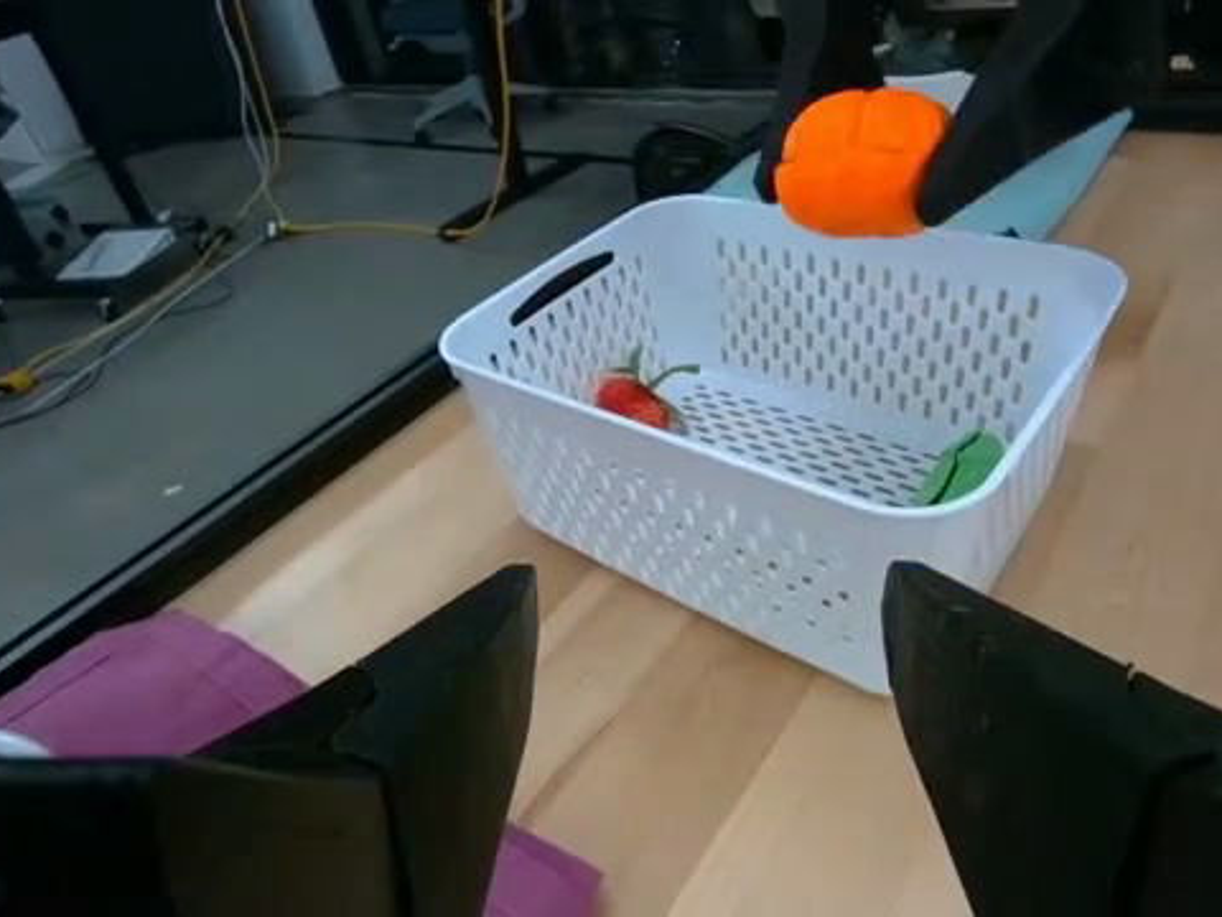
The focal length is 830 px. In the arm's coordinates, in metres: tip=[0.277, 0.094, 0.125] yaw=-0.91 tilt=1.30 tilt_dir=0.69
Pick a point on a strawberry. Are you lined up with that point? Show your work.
Strawberry: pixel (635, 396)
Going straight down, the gripper lands: below the image
Gap right in the image ~ -0.018 m
Gap up in the image ~ 0.223 m
Image right, in the arm's axes = (cos(yaw), sin(yaw)) = (cos(-0.91), sin(-0.91)) = (0.614, -0.790)
Image up, in the arm's axes = (-sin(yaw), cos(yaw)) = (0.790, 0.614)
Move = gap right * image right + gap up * image up = -0.018 * (0.614, -0.790) + 0.223 * (0.790, 0.614) = (0.165, 0.151) m
New position = tip + move = (0.277, 0.094) + (0.165, 0.151) = (0.442, 0.245) m
Distance to move = sqrt(0.165**2 + 0.151**2) = 0.224 m
Lined up (within 0.02 m)? 0.224 >= 0.02, so no
